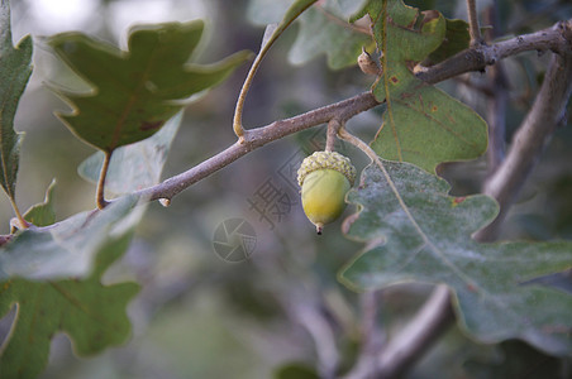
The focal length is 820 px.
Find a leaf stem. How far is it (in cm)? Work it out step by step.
Location: (101, 182)
Edge pixels: (100, 209), (106, 152)
Span in pixels = √((106 − 100)² + (209 − 152)²) = 57 px
Physical span ≈ 1.5 cm
Depth = focal length × physical span / span in pixels = 820 × 1.5 / 57 = 21.6 cm
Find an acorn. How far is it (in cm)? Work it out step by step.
Location: (324, 186)
Edge pixels: (318, 233), (330, 152)
Span in pixels = √((330 − 318)² + (233 − 152)²) = 82 px
Physical span ≈ 2.2 cm
Depth = focal length × physical span / span in pixels = 820 × 2.2 / 82 = 22.0 cm
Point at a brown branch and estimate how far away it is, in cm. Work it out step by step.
Location: (260, 140)
Edge pixels: (141, 196), (371, 95)
Span in pixels = √((371 − 141)² + (196 − 95)²) = 251 px
Physical span ≈ 6.6 cm
Depth = focal length × physical span / span in pixels = 820 × 6.6 / 251 = 21.6 cm
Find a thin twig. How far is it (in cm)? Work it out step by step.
Location: (357, 106)
Edge pixels: (133, 193), (566, 27)
Span in pixels = √((566 − 133)² + (193 − 27)²) = 464 px
Physical span ≈ 12.4 cm
Depth = focal length × physical span / span in pixels = 820 × 12.4 / 464 = 21.9 cm
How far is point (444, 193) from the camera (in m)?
0.211
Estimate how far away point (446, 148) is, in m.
0.233
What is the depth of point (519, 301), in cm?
18.6
